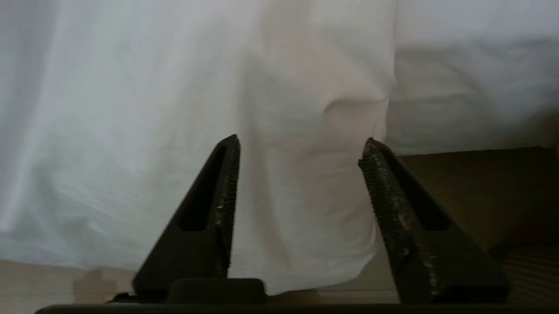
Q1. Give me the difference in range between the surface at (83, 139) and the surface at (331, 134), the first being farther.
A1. 2.6 cm

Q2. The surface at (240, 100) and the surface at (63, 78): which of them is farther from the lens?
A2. the surface at (63, 78)

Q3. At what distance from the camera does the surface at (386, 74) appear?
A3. 14.2 cm

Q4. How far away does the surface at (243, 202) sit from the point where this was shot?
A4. 18.3 cm

